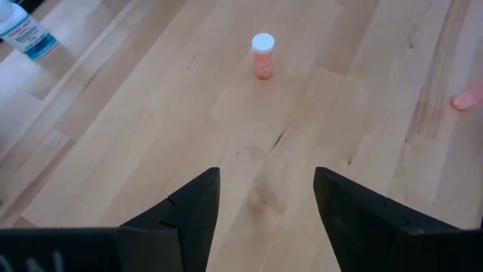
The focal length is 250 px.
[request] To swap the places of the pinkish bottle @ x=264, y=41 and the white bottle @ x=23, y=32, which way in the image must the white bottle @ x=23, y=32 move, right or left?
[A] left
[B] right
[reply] [B] right
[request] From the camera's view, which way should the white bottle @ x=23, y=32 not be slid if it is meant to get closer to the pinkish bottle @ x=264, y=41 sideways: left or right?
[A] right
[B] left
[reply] [B] left
